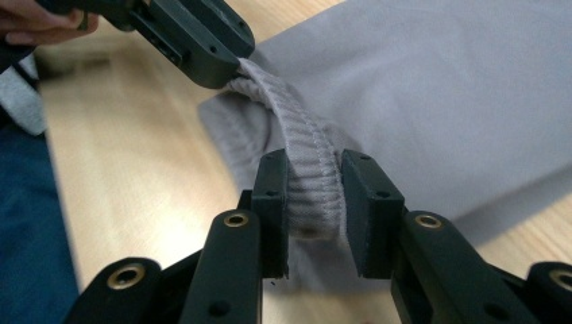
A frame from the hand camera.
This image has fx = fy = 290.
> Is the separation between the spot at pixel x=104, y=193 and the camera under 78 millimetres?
No
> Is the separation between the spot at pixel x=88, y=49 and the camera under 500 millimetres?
Yes
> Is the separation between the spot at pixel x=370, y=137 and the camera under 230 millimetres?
Yes
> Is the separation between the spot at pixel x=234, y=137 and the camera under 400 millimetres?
Yes
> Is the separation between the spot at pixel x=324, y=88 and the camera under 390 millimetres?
Yes
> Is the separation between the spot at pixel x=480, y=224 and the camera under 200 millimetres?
Yes
